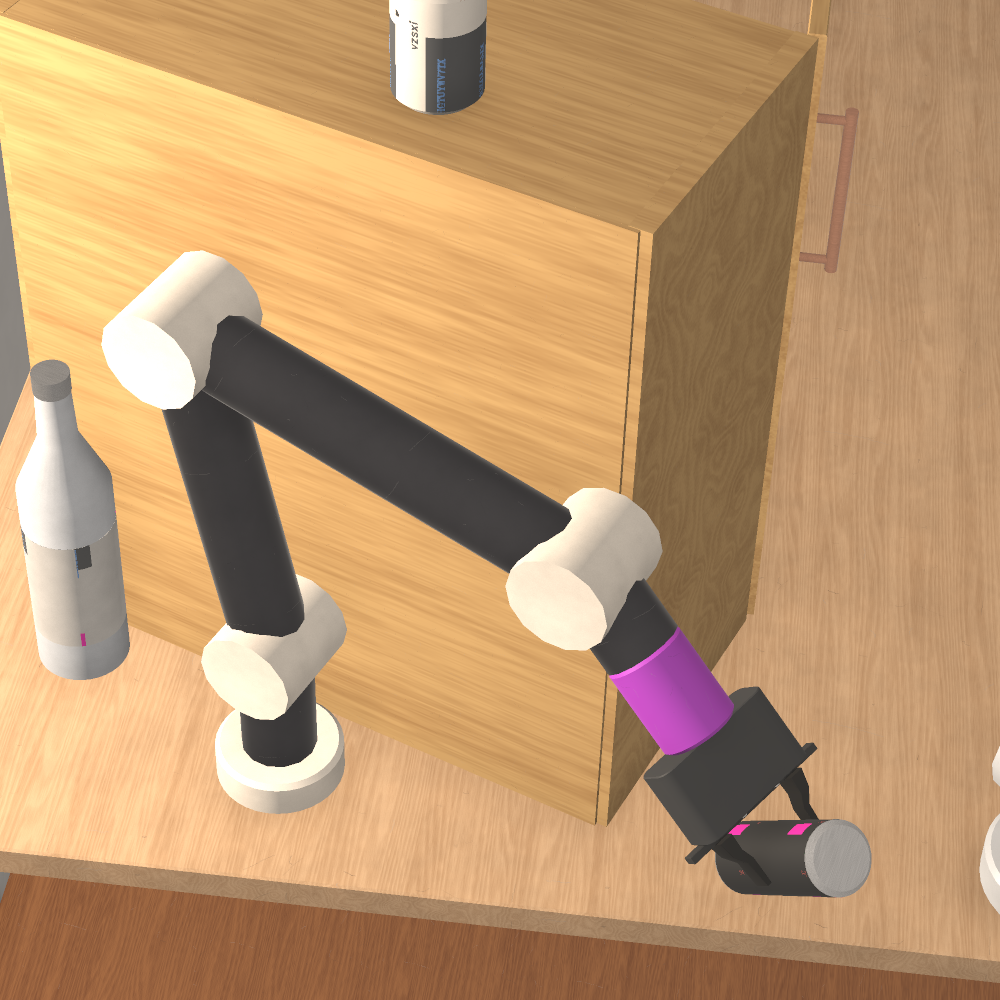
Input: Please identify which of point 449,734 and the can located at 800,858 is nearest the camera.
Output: can located at 800,858
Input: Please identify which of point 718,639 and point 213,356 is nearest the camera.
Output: point 213,356
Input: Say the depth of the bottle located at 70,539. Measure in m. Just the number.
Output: 2.03
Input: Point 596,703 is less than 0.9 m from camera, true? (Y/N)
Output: N
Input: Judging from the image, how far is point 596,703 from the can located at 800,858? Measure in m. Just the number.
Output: 0.24
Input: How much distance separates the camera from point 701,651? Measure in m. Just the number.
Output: 2.11
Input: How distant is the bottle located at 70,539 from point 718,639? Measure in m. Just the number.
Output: 0.54
